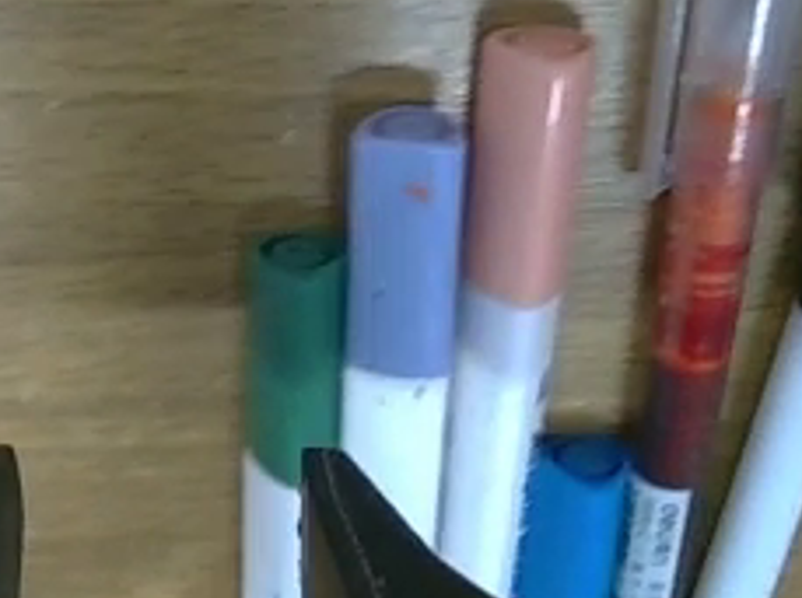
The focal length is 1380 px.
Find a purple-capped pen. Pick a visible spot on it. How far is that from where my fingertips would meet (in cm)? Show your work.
Where the fingertips would meet: pixel (156, 483), depth ≈ 14.9 cm
Purple-capped pen: pixel (408, 152), depth ≈ 14.9 cm
Ahead = object depth - fingertip depth = 14.9 - 14.9 = 0.0 cm
Right of the fingertips ≈ 2.7 cm
Down from the fingertips ≈ -3.6 cm
Straight-line distance = sqrt(ahead^2 + right^2 + down^2) = sqrt(0.0^2 + 2.7^2 + (-3.6)^2) = 4.5 cm
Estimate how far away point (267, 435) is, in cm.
17.2
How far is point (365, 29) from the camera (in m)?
0.154
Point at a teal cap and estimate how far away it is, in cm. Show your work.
Pixel: (292, 407)
Opposite edges: (250, 360), (341, 360)
Size in the image = 341 - 250 = 91 px
Actual size ≈ 1.1 cm
Distance = focal length * actual size / size in the image = 1380 * 1.1 / 91 = 16.7 cm
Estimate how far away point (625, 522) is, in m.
0.182
